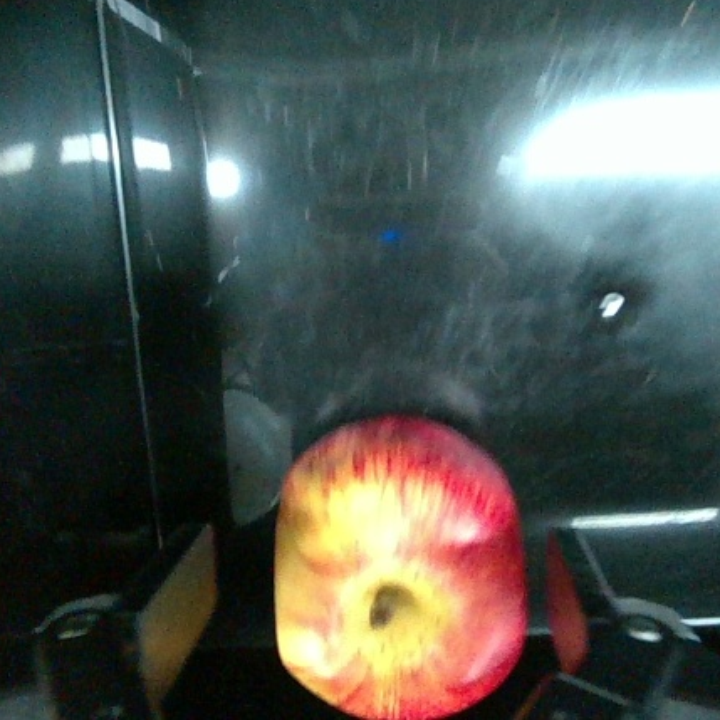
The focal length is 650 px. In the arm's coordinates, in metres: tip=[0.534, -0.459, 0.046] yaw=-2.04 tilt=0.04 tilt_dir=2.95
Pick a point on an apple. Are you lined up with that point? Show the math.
Apple: pixel (398, 579)
Where the gripper would land: (379, 570)
Error right in the picture ≈ 0.005 m
Error up in the picture ≈ 0.006 m
Picture right, in the arm's axes = (cos(yaw), sin(yaw)) = (cos(-2.04), sin(-2.04)) = (-0.452, -0.892)
Picture up, in the arm's axes = (-sin(yaw), cos(yaw)) = (0.892, -0.452)
Move = error right × picture right + error up × picture up = 0.005 × (-0.452, -0.892) + 0.006 × (0.892, -0.452) = (0.003, -0.007) m
Goal = tip + move = (0.534, -0.459) + (0.003, -0.007) = (0.537, -0.466) m
Length of the move = √(0.003² + (-0.007)²) = 0.008 m
Lined up (within 0.02 m)? 0.008 < 0.02, so yes
